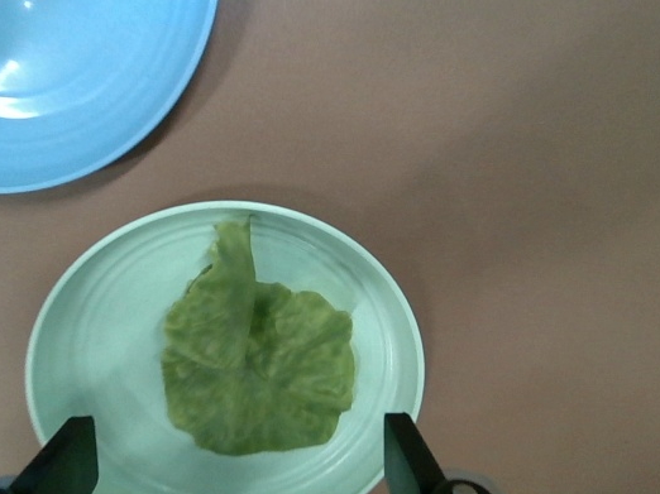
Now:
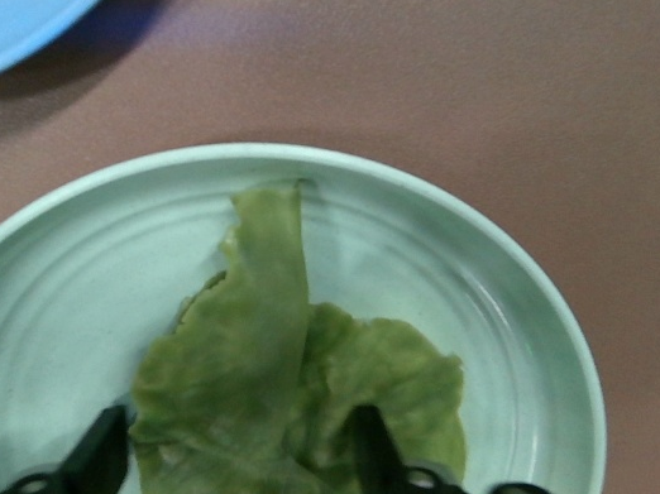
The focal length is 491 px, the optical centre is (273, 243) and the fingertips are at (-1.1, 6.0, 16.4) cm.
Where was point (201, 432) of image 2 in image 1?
[200, 352]
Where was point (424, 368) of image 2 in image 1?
[328, 319]
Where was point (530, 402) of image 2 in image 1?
[388, 337]
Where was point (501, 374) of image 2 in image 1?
[373, 320]
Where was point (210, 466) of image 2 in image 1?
[206, 378]
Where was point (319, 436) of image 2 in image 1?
[270, 360]
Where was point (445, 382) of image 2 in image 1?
[341, 326]
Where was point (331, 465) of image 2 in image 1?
[277, 377]
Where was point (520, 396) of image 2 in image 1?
[383, 333]
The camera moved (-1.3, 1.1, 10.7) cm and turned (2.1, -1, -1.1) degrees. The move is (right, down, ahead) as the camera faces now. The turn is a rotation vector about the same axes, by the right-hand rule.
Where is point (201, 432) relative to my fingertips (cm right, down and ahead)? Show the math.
Same point in image 1: (200, 352)
Lens distortion: small
With the camera's turn undone = (200, 352) rotated by (-2.1, 1, 1.1) degrees = (206, 369)
Shift in y = 369 - 432 = -63 px
Pixels from centre = 369 - 243 = 126 px
Depth = (focal length * move down - pixels from centre * move ahead) / shift = (491 * 1.1 - 126 * 10.7) / (-63) = (540.1 - 1348.2) / (-63) = -808.1 / (-63) = 12.8 cm
Right of the camera = (x - centre x) * depth / focal length = (201 - 273) * 12.8 / 491 = -1.9 cm
Down from the camera = (y - centre y) * depth / focal length = (432 - 243) * 12.8 / 491 = 4.9 cm
Offset = (right, down, depth) - fingertips = (-1.9, 4.9, 12.8) - (-1.1, 6.0, 16.4) = (-0.8, -1.1, -3.6) cm
Would the fingertips close on that exact spot? maybe
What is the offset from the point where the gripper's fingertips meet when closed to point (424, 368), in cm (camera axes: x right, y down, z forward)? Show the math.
Same point in image 1: (328, 319)
Lens distortion: small
With the camera's turn undone = (328, 319) rotated by (-2.1, 1, 1.1) degrees = (335, 339)
Shift in x = 335 - 424 = -89 px
Pixels from centre = 335 - 273 = 62 px
Depth = (focal length * move right - pixels from centre * move ahead) / shift = (491 * (-1.3) - 62 * 10.7) / (-89) = (-638.3 - 663.4) / (-89) = -1301.7 / (-89) = 14.6 cm
Right of the camera = (x - centre x) * depth / focal length = (424 - 273) * 14.6 / 491 = 4.5 cm
Down from the camera = (y - centre y) * depth / focal length = (368 - 243) * 14.6 / 491 = 3.7 cm
Offset = (right, down, depth) - fingertips = (4.5, 3.7, 14.6) - (-1.1, 6.0, 16.4) = (5.6, -2.3, -1.8) cm
Would the fingertips close on that exact spot? no
